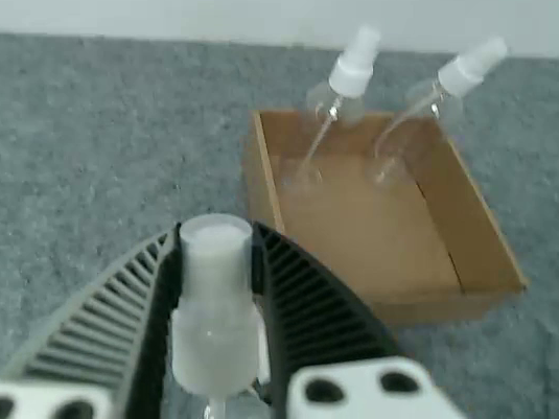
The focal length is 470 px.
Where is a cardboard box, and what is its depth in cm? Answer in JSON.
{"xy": [420, 249], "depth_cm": 39.8}
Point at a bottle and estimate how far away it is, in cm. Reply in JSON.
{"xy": [401, 144], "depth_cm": 40.6}
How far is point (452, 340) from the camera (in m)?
0.341
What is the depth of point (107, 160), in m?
0.402
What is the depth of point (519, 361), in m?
0.343
